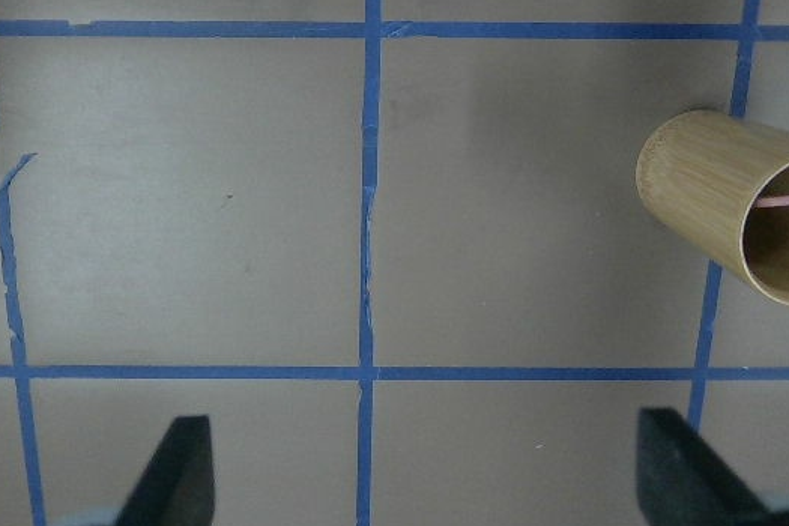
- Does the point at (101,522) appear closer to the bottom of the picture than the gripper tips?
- Yes.
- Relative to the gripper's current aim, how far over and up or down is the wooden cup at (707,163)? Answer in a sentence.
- It needs 171 millimeters right and 44 millimeters up.
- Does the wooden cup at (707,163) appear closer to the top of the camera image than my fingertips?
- Yes.
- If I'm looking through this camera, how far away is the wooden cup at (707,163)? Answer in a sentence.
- The camera is 377 millimeters from the wooden cup at (707,163).
